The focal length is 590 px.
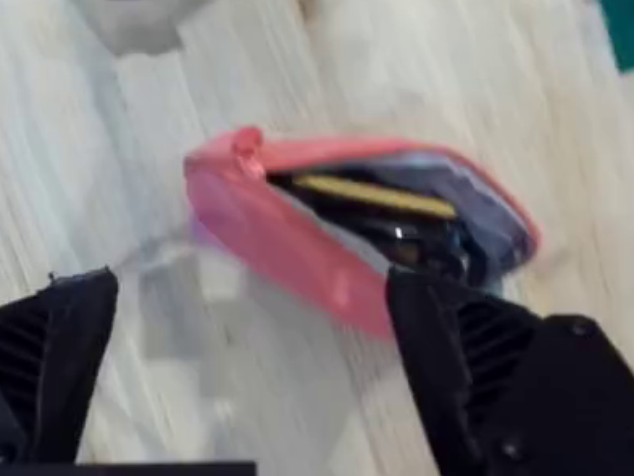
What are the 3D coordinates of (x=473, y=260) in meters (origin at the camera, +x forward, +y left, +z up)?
(0.417, -0.105, -0.016)

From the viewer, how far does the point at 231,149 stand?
0.342 metres

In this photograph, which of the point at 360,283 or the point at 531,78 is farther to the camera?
the point at 531,78

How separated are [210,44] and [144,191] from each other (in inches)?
4.47

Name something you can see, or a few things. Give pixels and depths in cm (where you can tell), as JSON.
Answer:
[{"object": "slim tan-yellow pen", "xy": [371, 194], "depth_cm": 39.6}, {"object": "soft pink fabric pencil pouch", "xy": [352, 228]}]

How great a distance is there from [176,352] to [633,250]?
340 millimetres

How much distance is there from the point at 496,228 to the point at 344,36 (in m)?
0.168

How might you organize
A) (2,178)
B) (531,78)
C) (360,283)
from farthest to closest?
(531,78) > (2,178) > (360,283)

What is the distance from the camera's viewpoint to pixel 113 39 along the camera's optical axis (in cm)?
40.2

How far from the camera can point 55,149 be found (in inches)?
15.83

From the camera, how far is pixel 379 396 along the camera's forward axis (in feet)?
1.450

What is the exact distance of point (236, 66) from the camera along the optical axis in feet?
1.359

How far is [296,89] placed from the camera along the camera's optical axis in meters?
0.420

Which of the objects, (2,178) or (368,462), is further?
(368,462)

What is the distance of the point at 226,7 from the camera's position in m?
0.411

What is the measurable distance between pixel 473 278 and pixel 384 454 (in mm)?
147

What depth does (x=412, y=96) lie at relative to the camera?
43.1cm

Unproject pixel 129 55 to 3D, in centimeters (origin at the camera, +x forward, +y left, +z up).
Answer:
(40.5, 13.2, 12.9)
